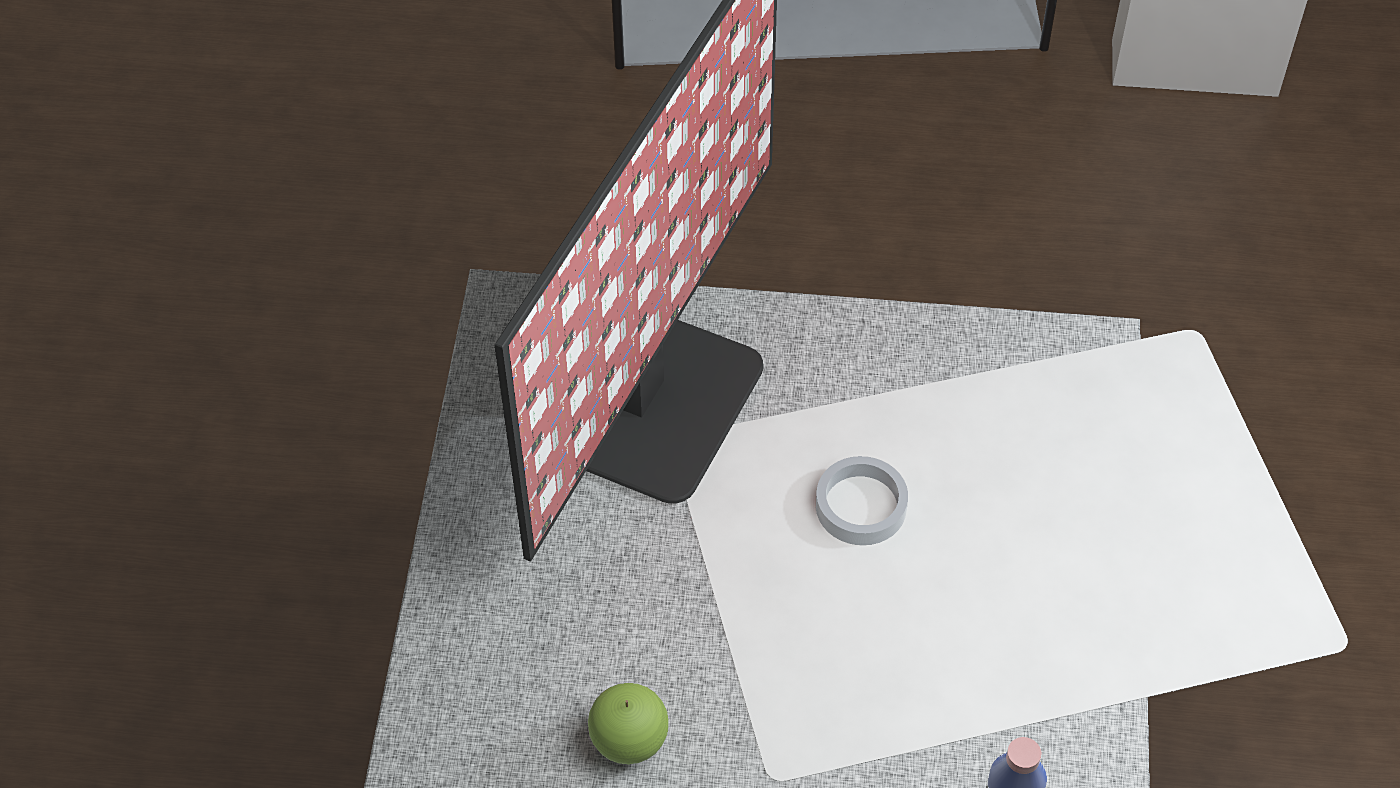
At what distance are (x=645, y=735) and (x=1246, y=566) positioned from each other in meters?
0.656

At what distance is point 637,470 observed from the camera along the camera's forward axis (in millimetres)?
2329

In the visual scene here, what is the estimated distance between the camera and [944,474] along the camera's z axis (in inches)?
91.96

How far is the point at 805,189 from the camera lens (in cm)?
364.2

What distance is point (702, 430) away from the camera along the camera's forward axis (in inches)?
92.85

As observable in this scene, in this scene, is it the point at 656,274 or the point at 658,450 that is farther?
the point at 658,450

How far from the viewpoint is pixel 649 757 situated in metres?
2.120

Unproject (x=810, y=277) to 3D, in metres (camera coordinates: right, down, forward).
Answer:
(0.178, -0.187, 3.534)

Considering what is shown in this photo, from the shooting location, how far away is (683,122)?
2.104 m

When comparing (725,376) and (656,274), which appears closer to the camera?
(656,274)

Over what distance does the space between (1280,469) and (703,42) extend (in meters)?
1.580

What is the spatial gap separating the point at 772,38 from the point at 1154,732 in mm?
1278

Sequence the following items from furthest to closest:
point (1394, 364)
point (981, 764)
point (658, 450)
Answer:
point (1394, 364) > point (658, 450) > point (981, 764)

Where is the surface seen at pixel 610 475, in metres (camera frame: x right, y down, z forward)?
(-0.095, 0.086, 2.326)

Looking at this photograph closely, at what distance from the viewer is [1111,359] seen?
2.422 meters

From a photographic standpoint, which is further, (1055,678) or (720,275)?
(720,275)

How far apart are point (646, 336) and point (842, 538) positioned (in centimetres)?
29.4

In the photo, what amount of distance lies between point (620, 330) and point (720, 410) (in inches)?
9.97

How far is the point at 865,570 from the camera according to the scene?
7.440ft

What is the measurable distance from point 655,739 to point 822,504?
33.0 centimetres

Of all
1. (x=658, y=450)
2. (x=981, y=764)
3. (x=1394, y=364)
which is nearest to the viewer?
(x=981, y=764)

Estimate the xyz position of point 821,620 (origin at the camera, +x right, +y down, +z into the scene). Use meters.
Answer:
(0.123, 0.230, 2.234)

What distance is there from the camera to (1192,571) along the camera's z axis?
2.265 m
